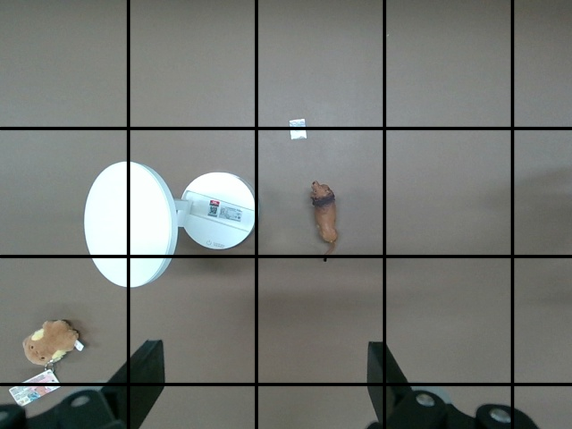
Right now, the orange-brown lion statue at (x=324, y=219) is 35 cm from the gripper tips.
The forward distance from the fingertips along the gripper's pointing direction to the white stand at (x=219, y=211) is 37 cm.
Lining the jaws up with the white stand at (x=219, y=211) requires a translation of 10 cm to the left and 4 cm up.
